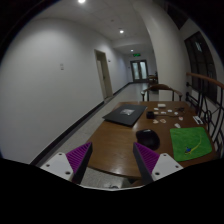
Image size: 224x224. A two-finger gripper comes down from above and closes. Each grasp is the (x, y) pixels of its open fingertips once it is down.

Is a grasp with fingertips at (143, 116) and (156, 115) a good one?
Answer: Yes

